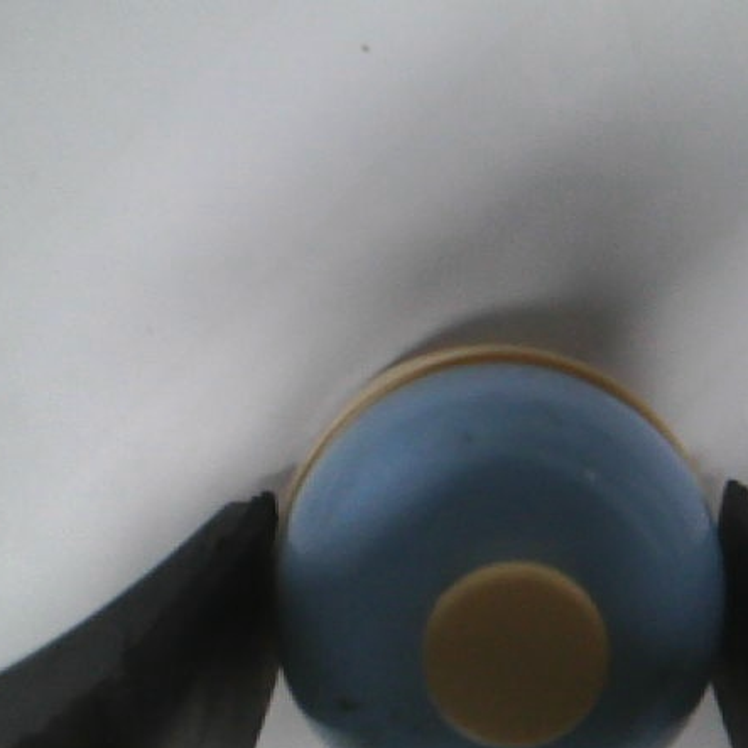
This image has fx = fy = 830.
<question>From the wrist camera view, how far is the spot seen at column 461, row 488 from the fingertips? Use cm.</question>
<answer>3.5cm</answer>
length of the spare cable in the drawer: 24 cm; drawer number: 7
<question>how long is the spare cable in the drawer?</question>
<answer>the spare cable is 24 cm long.</answer>
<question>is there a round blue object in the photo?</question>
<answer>yes, there's a round blue object near the bottom.</answer>
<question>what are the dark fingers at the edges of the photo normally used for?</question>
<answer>they're normally used for gripping and holding things.</answer>
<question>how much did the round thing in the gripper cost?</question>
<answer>i can't tell its price from the photo.</answer>
